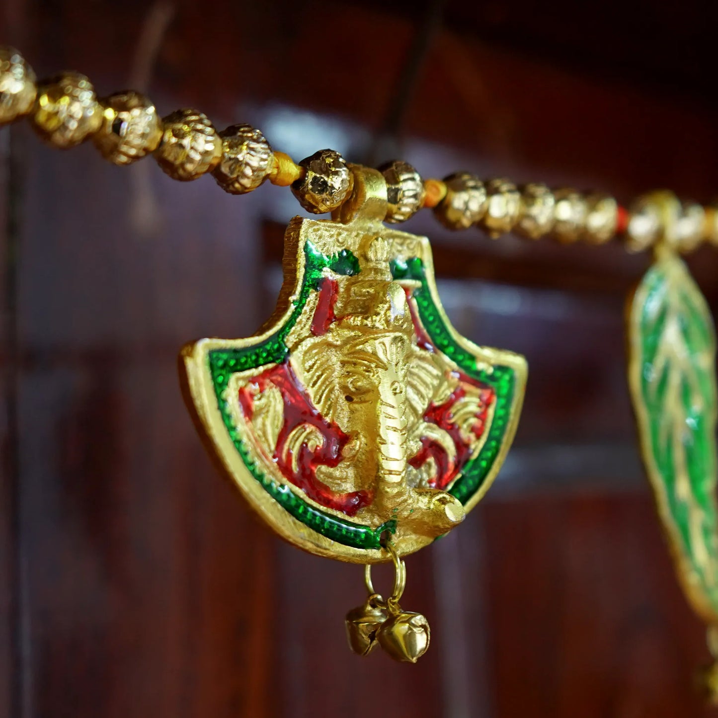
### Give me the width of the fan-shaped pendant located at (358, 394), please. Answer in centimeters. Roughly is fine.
I'd estimate 5 cm.

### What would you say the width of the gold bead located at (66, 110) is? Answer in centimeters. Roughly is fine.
Around 1 cm across.

